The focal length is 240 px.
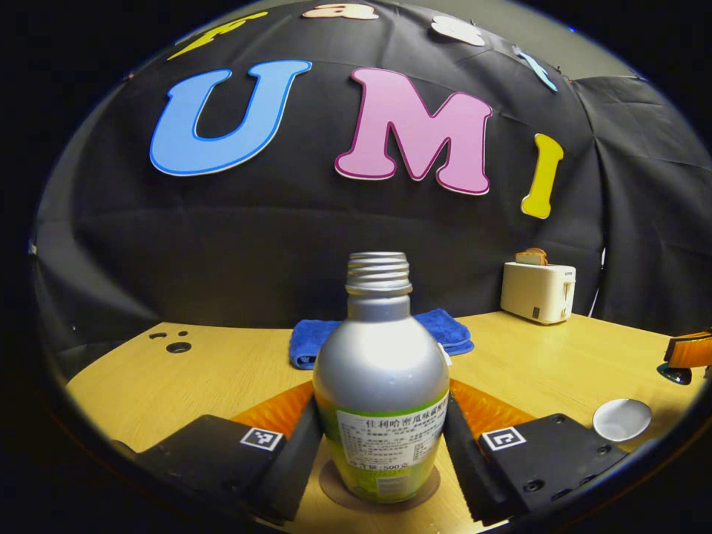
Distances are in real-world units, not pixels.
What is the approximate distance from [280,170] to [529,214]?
65.1 centimetres

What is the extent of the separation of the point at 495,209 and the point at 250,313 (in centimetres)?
63.2

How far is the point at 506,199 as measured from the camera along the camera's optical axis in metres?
0.50

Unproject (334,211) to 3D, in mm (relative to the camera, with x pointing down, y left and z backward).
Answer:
(-115, 41, -418)

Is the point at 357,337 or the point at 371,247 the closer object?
the point at 357,337

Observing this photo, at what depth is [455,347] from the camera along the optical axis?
0.38 metres

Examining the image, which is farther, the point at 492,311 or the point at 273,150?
the point at 492,311

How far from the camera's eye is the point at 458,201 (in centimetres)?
47.0

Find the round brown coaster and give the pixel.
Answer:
(420, 496)

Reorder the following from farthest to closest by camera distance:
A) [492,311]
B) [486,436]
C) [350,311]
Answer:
[492,311] > [350,311] > [486,436]

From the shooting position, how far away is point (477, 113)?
39.1cm

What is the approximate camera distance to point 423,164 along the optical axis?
0.41 meters

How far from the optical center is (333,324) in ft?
1.54

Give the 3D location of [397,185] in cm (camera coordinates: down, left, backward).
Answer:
(-18.0, -7.6, -42.6)

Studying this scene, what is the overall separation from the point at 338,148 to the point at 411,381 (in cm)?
42.1

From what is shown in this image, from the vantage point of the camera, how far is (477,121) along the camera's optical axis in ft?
1.31

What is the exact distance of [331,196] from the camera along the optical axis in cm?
40.8

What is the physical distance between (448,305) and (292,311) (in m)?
0.37
